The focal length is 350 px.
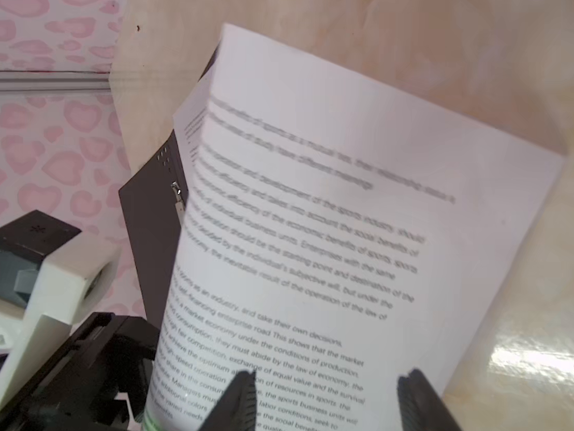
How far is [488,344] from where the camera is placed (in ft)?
0.558

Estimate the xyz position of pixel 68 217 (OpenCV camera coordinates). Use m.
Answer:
(-0.469, 0.000, 0.821)

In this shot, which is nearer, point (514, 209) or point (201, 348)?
point (514, 209)

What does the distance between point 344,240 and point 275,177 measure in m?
0.039

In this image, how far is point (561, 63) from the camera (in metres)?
0.116

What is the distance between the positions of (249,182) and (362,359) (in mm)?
96

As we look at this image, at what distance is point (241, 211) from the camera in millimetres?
150

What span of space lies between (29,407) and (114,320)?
0.062 meters

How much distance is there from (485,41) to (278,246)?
122mm

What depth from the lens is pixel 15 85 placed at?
77.2 centimetres

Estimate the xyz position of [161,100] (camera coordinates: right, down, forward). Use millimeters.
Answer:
(-181, -160, 528)

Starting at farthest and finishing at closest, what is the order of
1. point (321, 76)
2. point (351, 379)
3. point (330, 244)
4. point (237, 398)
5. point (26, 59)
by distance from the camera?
point (26, 59) > point (351, 379) > point (330, 244) > point (321, 76) > point (237, 398)

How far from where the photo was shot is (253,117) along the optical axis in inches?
5.33

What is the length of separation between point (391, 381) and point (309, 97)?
133 millimetres

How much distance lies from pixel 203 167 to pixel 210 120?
18 millimetres

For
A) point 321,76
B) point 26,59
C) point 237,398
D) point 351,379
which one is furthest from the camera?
point 26,59

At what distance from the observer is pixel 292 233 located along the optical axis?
0.151 metres

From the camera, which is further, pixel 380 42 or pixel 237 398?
pixel 380 42

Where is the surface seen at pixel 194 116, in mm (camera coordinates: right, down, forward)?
(-110, -113, 432)

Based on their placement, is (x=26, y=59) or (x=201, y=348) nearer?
(x=201, y=348)

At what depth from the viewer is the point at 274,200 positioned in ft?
0.480

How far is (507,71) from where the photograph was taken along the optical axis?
13.3cm

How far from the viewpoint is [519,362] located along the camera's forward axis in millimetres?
158
